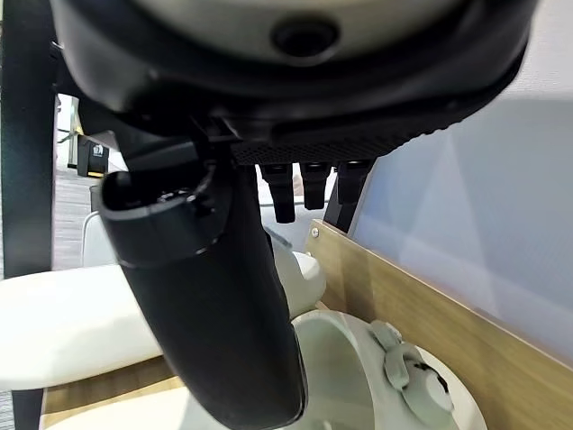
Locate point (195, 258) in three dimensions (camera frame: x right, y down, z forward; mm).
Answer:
(-19, 9, 56)

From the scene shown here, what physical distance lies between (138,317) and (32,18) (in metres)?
0.17

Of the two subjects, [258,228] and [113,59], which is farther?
[258,228]

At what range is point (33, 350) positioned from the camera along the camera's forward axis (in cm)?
13.5

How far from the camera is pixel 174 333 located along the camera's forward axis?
0.06m

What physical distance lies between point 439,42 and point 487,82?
15 mm

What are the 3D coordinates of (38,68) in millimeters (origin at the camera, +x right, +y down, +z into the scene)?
(-134, -79, 148)

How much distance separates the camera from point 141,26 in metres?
0.04

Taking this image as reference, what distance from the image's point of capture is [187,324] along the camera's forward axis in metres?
0.06

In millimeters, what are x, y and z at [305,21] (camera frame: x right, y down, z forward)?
(3, -28, 40)

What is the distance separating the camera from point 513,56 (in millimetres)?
45

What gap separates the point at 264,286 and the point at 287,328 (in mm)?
18

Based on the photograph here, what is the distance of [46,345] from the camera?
13.8 centimetres

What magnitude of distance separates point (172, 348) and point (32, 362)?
12.7 cm

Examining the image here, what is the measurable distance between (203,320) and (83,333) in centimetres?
13.3

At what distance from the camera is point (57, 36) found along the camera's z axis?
14.7cm

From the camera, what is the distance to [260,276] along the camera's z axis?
0.223ft

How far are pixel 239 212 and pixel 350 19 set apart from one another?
0.04 meters

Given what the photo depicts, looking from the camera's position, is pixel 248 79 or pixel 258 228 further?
pixel 258 228

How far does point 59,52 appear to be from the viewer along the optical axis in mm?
151
